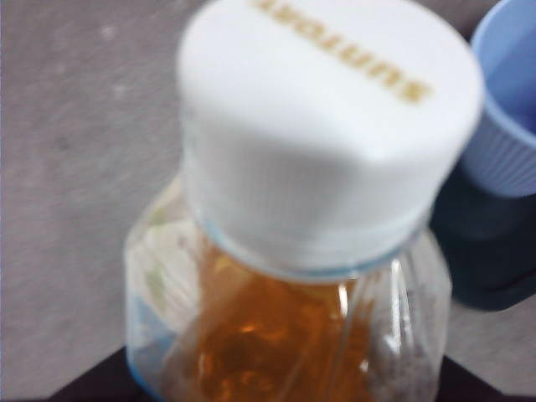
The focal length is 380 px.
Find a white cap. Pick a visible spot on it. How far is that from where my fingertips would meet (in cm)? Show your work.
Where the fingertips would meet: pixel (277, 293), depth ≈ 12.3 cm
White cap: pixel (332, 112), depth ≈ 20.3 cm
Forward = object depth − fingertip depth = 20.3 − 12.3 = 8.0 cm
Right of the fingertips ≈ 3.0 cm
Down from the fingertips ≈ -7.7 cm
Straight-line distance = √(forward² + right² + down²) = √(8.0² + 3.0² + (-7.7)²) = 11.5 cm
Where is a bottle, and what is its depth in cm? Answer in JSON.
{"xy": [319, 140], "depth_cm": 20.1}
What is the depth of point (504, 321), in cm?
22.8
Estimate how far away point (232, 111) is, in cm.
21.7
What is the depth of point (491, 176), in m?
0.211
